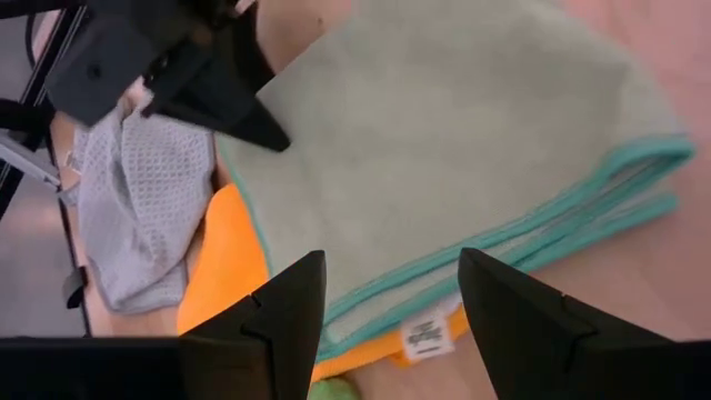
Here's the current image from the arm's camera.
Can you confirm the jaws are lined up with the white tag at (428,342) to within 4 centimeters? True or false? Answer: False
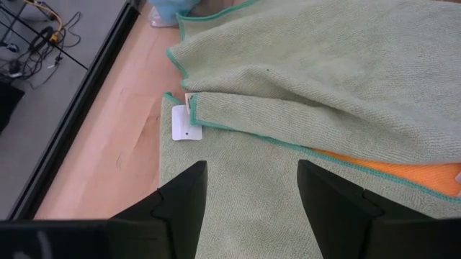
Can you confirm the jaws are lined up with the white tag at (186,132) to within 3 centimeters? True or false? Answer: False
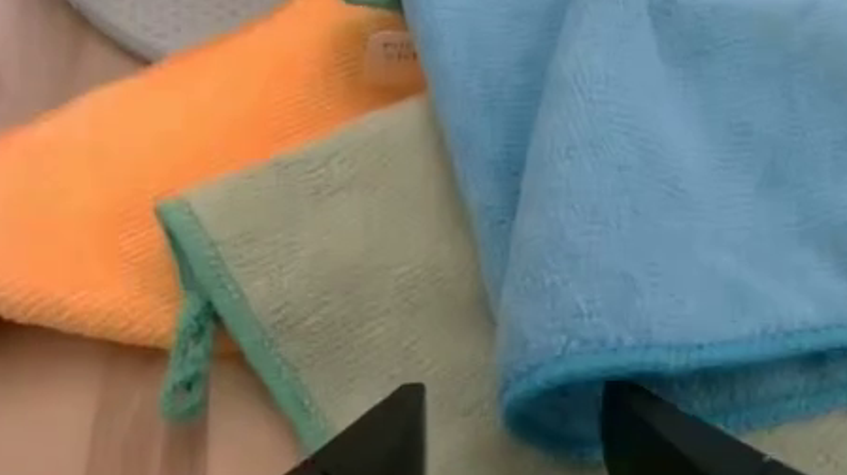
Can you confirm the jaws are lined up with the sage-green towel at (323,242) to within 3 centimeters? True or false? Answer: False
